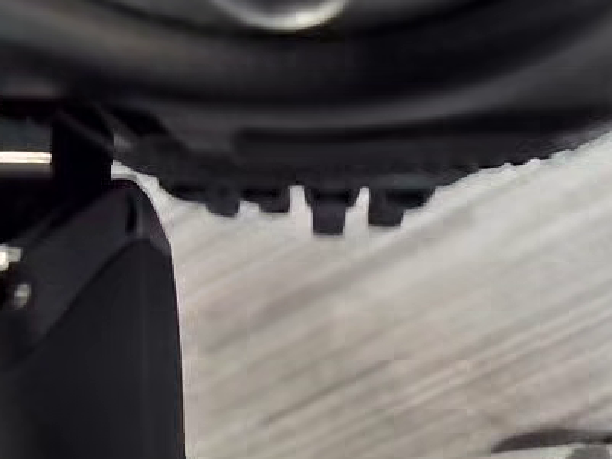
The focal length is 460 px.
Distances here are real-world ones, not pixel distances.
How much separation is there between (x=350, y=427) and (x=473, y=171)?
1.749ft

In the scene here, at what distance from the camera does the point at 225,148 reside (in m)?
0.06

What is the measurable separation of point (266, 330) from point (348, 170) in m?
0.55

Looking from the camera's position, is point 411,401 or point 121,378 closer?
point 121,378

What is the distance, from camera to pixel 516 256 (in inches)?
22.19

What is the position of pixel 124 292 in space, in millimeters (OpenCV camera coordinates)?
(-27, 9, 65)

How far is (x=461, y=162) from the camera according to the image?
0.232 ft

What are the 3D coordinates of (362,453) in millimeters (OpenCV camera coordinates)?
(65, 262, 540)

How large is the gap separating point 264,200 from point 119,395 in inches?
1.68

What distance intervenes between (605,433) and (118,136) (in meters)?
0.60

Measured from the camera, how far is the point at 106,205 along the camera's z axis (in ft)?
0.20

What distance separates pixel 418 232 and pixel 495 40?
55.0 cm

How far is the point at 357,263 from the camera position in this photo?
597mm

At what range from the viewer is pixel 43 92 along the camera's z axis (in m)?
0.05

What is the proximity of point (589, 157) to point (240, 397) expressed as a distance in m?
0.51

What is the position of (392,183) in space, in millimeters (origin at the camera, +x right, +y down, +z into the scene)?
(14, -8, 80)

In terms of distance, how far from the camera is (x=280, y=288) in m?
0.61

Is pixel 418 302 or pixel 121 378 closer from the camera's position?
pixel 121 378

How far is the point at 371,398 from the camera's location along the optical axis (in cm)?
55.3

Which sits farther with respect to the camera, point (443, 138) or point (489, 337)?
point (489, 337)

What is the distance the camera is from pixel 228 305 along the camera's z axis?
2.019 feet
